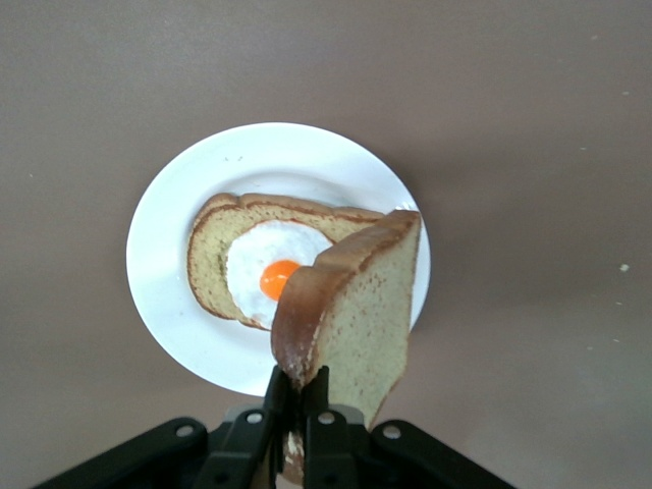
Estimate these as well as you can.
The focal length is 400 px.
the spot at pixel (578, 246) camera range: 338 millimeters
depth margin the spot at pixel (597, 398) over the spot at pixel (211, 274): 110 millimeters
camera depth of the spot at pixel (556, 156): 309 millimeters
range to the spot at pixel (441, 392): 386 millimeters
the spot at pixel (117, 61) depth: 266 millimeters
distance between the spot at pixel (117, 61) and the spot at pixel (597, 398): 526 millimeters
